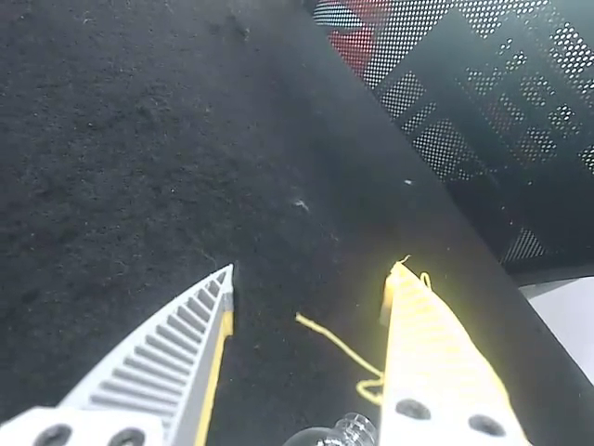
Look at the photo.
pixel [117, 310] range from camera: 0.185 meters
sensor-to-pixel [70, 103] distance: 0.228 meters
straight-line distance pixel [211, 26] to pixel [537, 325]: 0.400 meters
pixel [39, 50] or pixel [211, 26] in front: pixel [39, 50]
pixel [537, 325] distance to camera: 0.402 meters
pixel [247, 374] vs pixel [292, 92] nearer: pixel [247, 374]
